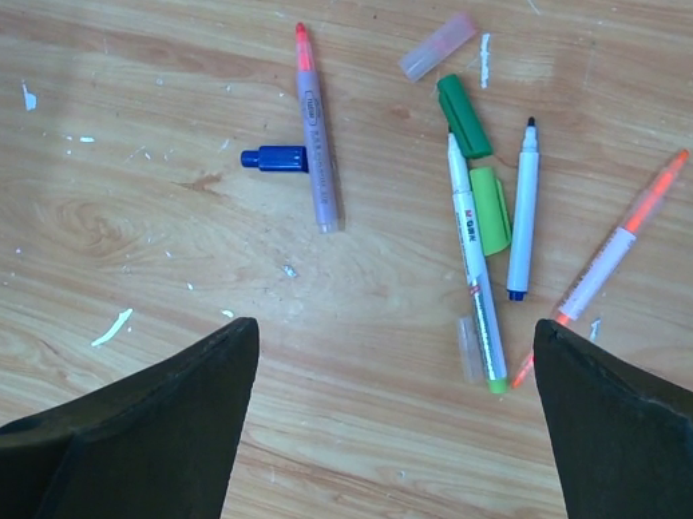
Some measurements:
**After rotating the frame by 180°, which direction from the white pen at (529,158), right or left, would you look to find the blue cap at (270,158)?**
right

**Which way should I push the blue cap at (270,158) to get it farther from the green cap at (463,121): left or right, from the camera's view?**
left

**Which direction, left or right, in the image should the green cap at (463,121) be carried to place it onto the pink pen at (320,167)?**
left

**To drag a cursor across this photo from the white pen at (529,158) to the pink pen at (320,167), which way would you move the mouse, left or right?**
left

